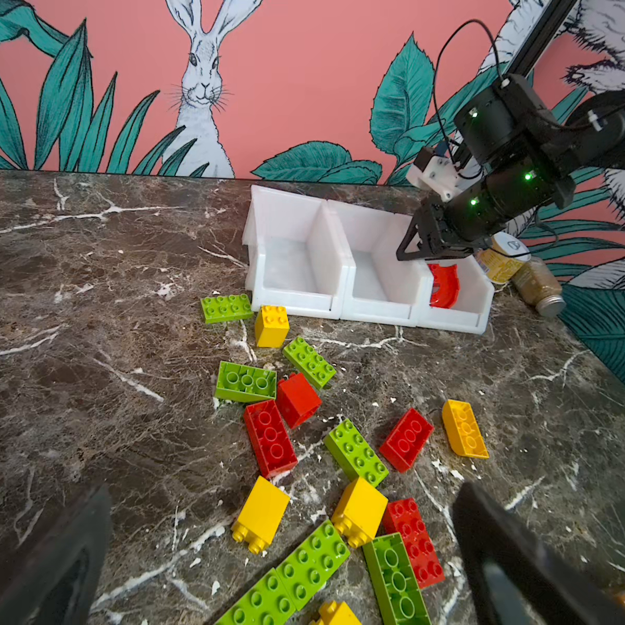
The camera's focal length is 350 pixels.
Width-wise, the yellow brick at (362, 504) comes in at 39 mm.
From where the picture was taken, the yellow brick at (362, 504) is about 320 mm away.
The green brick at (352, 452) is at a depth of 364 mm.
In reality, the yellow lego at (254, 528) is 33 mm wide.
